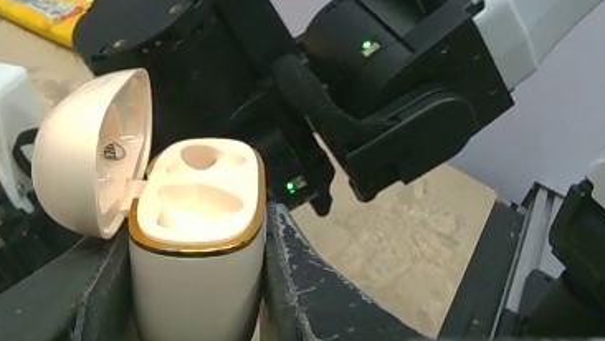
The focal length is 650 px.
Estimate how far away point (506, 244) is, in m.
0.63
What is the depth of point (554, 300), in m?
0.47
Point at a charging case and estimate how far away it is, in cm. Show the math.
Pixel: (194, 214)
Endpoints: (82, 86), (253, 325)
Apparent size = sqrt((253 - 82)**2 + (325 - 86)**2) = 294 px
True size ~ 5.0 cm
Distance from the camera = focal length * true size / apparent size = 650 * 5.0 / 294 = 11.1 cm
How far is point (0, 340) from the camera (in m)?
0.07
